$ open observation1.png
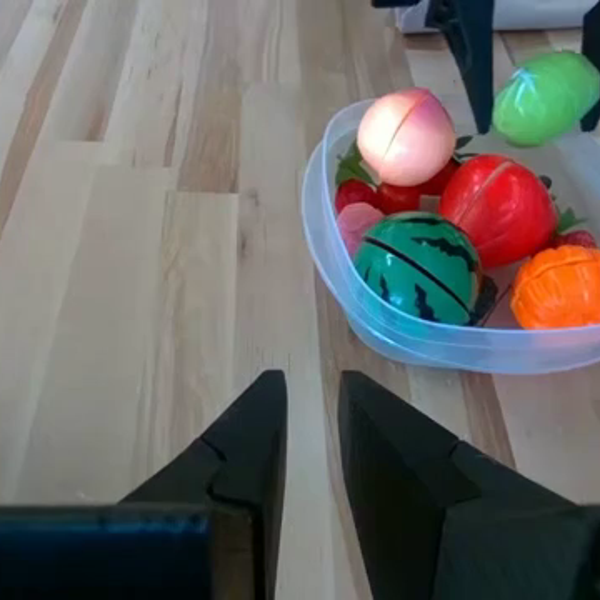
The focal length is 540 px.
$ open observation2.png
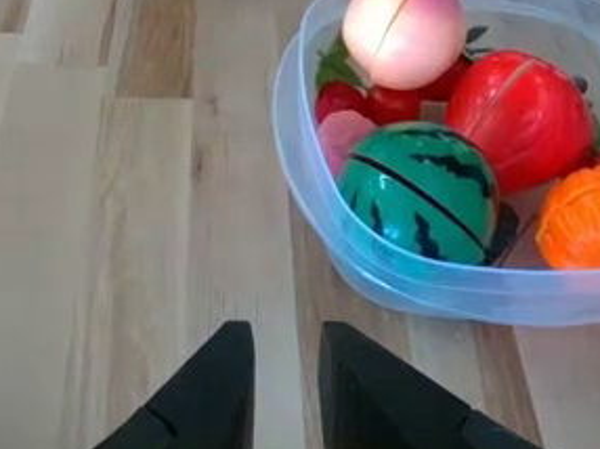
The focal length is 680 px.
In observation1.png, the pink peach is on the right.
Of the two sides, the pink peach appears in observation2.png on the right.
